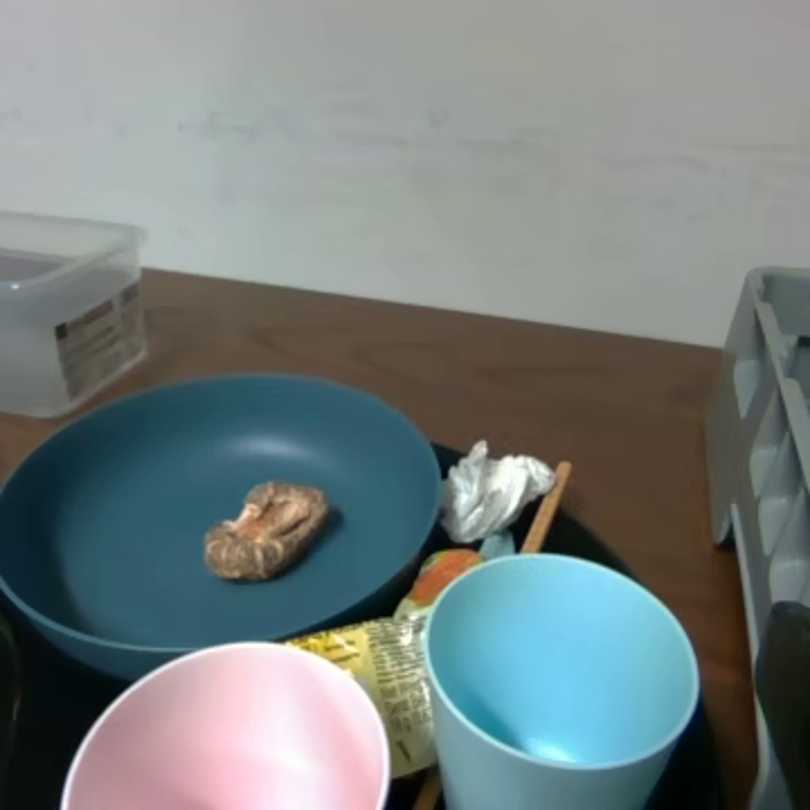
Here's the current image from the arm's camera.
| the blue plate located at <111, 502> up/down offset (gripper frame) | down 134 millimeters |
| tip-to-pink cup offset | left 41 millimeters, then down 103 millimeters, then forward 81 millimeters |
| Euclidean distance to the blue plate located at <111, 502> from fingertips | 319 millimeters |
